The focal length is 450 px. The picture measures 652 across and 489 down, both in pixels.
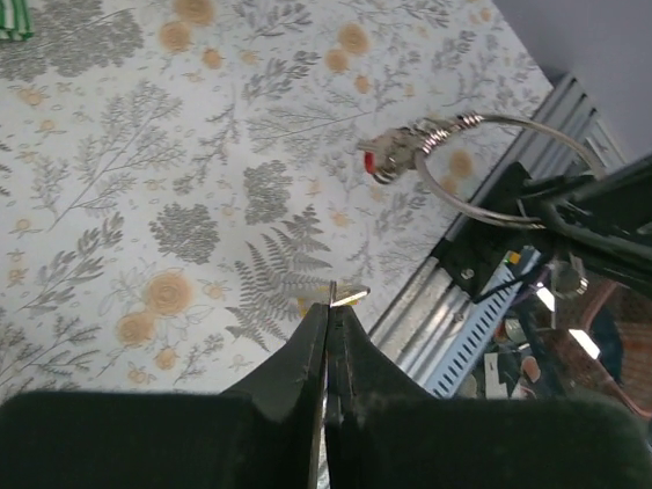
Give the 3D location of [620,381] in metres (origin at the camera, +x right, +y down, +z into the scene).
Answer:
(0.455, 0.212, 0.673)

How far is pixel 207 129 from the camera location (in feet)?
1.47

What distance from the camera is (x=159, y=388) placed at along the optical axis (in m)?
0.40

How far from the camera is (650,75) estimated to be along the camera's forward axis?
0.64 m

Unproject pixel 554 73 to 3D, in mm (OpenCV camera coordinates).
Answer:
(359, -269, 701)

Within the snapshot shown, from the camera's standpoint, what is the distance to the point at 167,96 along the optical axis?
436mm

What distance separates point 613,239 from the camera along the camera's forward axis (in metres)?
0.16

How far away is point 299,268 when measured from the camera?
46.8 centimetres

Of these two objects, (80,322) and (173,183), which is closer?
(80,322)

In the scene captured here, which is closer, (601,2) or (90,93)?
(90,93)

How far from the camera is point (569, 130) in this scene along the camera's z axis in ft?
2.24

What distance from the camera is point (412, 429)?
31 millimetres

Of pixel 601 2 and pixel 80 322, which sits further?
pixel 601 2

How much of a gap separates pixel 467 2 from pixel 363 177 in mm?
324

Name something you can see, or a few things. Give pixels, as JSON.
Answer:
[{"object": "small red tag", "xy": [371, 163]}, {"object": "keyring", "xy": [498, 168]}]

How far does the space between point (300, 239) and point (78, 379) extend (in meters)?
0.24

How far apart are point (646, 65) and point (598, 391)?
479 mm

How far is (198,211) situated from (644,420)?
0.74 m
